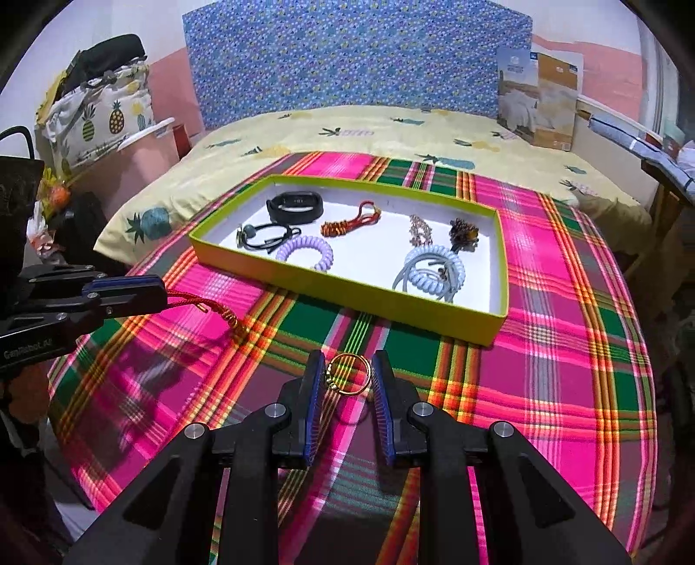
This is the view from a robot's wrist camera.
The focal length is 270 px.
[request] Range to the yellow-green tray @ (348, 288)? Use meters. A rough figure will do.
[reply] 0.18 meters.
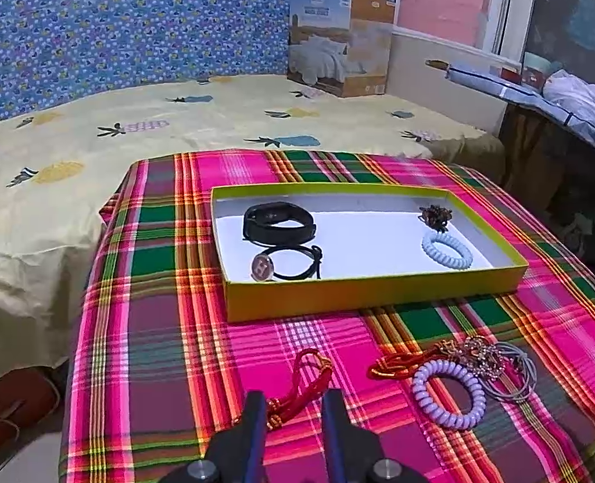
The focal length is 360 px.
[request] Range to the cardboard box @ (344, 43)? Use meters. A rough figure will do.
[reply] 1.35 meters.
